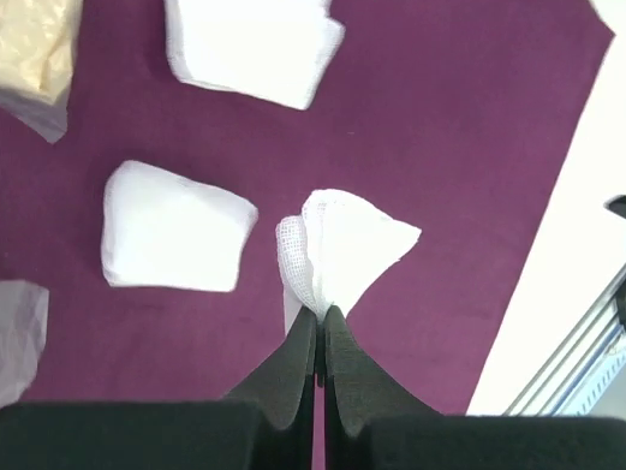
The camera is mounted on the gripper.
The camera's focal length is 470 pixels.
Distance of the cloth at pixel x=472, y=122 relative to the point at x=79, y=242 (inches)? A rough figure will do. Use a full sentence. The point at x=79, y=242 and the cloth at pixel x=472, y=122 sit about 10 inches from each other.
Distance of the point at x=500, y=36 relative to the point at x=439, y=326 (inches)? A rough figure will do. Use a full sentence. The point at x=439, y=326 and the point at x=500, y=36 sit about 8 inches from each other.
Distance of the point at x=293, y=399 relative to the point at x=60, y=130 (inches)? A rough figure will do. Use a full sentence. The point at x=60, y=130 and the point at x=293, y=399 sit about 7 inches from each other.
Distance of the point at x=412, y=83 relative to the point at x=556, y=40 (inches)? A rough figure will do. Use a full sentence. The point at x=556, y=40 and the point at x=412, y=83 sit about 6 inches from each other.
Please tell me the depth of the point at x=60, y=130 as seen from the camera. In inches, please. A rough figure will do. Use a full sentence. The range from the camera to the point at x=60, y=130 is 8 inches.
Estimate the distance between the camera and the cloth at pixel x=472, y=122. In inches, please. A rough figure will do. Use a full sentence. Relative to the camera, the cloth at pixel x=472, y=122 sits at a depth of 13 inches.
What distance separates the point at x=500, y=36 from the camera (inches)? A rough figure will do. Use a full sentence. From the viewpoint of this photo, the point at x=500, y=36 is 13 inches away.
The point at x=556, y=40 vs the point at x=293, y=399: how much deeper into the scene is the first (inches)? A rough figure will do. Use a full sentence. The depth gap between the point at x=293, y=399 and the farther point at x=556, y=40 is 11 inches.
